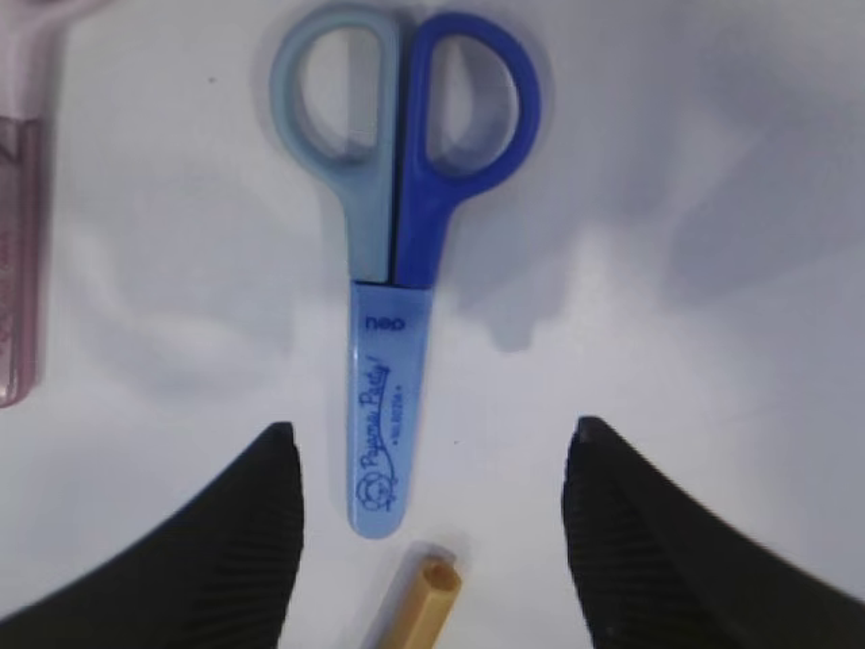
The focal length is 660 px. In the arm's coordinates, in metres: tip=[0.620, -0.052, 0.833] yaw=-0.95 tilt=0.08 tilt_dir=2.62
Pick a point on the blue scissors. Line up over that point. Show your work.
Blue scissors: at (398, 229)
Going straight down, the gripper lands at: (437, 339)
Error right in the image ≈ -0.008 m
Error up in the image ≈ 0.027 m
Image right, in the arm's axes = (cos(yaw), sin(yaw)) = (cos(-0.95), sin(-0.95)) = (0.582, -0.813)
Image up, in the arm's axes = (-sin(yaw), cos(yaw)) = (0.813, 0.582)
Move = error right × image right + error up × image up = -0.008 × (0.582, -0.813) + 0.027 × (0.813, 0.582) = (0.017, 0.022) m
New position = tip + move = (0.620, -0.052) + (0.017, 0.022) = (0.637, -0.030) m
Distance to move = √(0.017² + 0.022²) = 0.028 m
Already lined up (within 0.02 m)? 0.028 ≥ 0.02, so no
